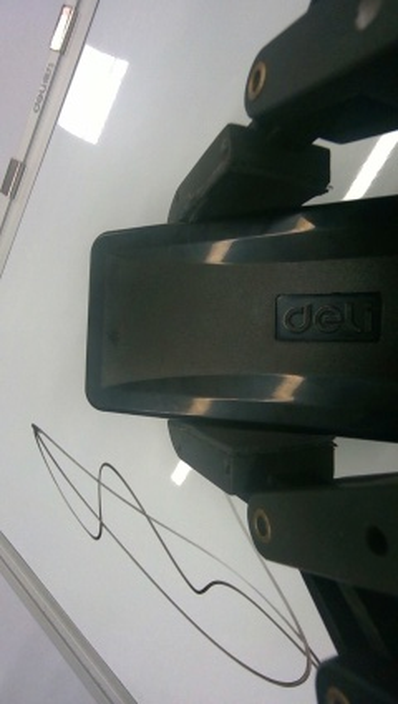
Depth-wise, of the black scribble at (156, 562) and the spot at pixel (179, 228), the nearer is the spot at pixel (179, 228).
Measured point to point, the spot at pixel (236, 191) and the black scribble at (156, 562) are 15.2 cm apart.
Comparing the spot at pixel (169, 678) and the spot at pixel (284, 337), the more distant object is the spot at pixel (169, 678).
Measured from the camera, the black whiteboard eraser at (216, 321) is 7.7 cm away.
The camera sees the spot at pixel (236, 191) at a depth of 7.3 cm.
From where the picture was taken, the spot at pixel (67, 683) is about 18.7 cm away.
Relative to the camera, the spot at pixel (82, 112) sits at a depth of 17.2 cm.
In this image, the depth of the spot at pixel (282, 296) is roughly 7.2 cm.
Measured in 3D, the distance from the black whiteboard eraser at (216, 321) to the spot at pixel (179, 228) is 2.4 cm.
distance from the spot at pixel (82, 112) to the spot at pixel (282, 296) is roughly 16.2 cm
